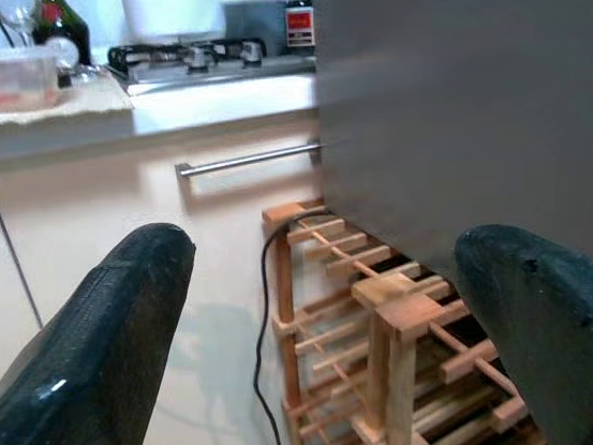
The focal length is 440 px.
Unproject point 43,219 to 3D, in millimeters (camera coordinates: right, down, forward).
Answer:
(-276, -4, 471)

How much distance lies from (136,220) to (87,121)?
0.135 m

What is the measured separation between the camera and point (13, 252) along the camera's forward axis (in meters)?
0.472

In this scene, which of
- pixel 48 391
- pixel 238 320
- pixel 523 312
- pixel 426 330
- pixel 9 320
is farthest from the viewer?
pixel 238 320

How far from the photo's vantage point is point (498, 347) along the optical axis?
9.1 cm

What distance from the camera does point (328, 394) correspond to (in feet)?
2.493

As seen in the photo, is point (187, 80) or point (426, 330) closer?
point (426, 330)

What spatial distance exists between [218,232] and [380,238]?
8.41 inches

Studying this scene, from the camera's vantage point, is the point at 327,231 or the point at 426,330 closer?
the point at 426,330

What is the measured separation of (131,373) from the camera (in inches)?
2.67

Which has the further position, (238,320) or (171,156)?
(238,320)

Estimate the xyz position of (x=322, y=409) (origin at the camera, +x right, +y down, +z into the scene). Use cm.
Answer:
(4.4, 31.9, 75.5)

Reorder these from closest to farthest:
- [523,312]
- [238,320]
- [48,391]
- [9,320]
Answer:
[48,391] < [523,312] < [9,320] < [238,320]

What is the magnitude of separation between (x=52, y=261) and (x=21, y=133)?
0.505 ft

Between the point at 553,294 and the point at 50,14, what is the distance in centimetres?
92.9

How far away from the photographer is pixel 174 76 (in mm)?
532

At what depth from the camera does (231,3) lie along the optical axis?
2.611 feet

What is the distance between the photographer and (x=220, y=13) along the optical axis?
79.5cm

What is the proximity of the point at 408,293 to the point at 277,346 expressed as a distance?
0.346 metres

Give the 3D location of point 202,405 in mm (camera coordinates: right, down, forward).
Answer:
(-146, 283, 681)

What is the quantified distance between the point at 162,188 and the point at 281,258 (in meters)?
0.189

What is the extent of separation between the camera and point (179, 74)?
21.48 inches

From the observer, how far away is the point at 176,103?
479 millimetres
